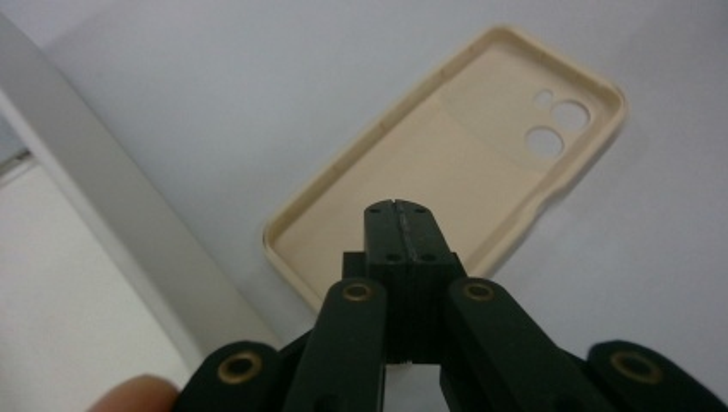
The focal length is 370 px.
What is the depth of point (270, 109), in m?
0.20
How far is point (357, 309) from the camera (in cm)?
6.5
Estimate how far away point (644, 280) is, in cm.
15.2
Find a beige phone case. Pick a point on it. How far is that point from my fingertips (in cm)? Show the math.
Where the fingertips would meet: pixel (395, 231), depth ≈ 11.4 cm
Beige phone case: pixel (488, 139), depth ≈ 18.2 cm
Ahead = object depth - fingertip depth = 18.2 - 11.4 = 6.8 cm
Right of the fingertips ≈ 5.1 cm
Down from the fingertips ≈ -4.0 cm
Distance = √(ahead² + right² + down²) = √(6.8² + 5.1² + (-4.0)²) = 9.4 cm
